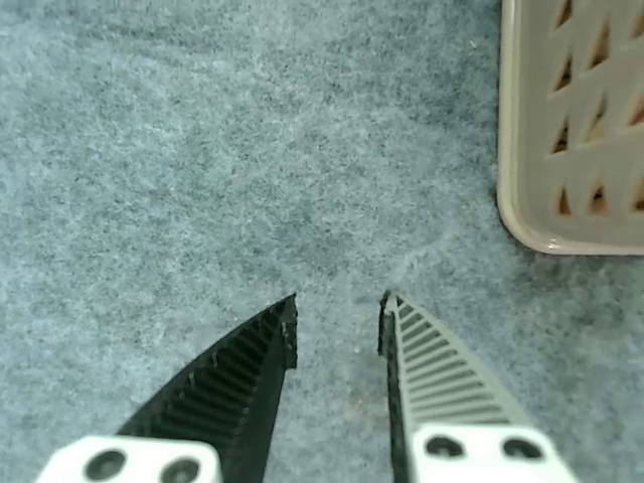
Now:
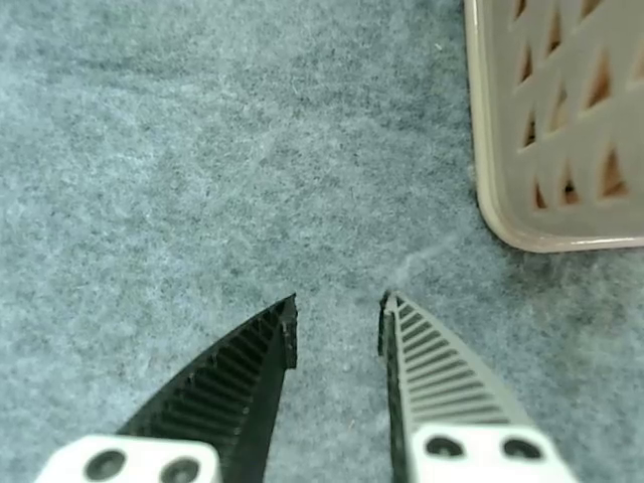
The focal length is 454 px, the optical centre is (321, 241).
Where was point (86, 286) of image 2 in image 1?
[106, 253]
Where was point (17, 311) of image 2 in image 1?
[36, 273]
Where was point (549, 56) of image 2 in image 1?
[592, 69]
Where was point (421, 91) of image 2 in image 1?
[451, 87]
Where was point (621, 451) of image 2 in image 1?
[610, 445]
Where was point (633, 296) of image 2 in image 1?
[634, 302]
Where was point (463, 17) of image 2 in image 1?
[499, 16]
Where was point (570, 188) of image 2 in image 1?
[599, 199]
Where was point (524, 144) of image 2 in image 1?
[554, 150]
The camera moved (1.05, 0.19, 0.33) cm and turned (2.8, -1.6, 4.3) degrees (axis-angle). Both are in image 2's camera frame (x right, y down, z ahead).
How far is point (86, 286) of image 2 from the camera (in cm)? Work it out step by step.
Same point in image 1: (106, 253)
Lens distortion: small
Corrected for the turn = (106, 253) rotated by (-2.8, 1.6, -4.3) degrees = (123, 290)
Disparity in x = 123 - 86 = 37 px
Pixels from centre = 123 - 321 = -198 px
Depth = (focal length · move right - pixels from centre · move ahead) / disparity = (454 · 1.05 - (-198) · 0.33) / 37 = (476.7 - (-65.34)) / 37 = 542.04 / 37 = 14.6 cm
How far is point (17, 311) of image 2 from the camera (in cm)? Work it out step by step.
Same point in image 1: (36, 273)
Lens distortion: small
Corrected for the turn = (36, 273) rotated by (-2.8, 1.6, -4.3) degrees = (56, 315)
Disparity in x = 56 - 17 = 39 px
Pixels from centre = 56 - 321 = -265 px
Depth = (focal length · move right - pixels from centre · move ahead) / disparity = (454 · 1.05 - (-265) · 0.33) / 39 = (476.7 - (-87.45)) / 39 = 564.15 / 39 = 14.5 cm
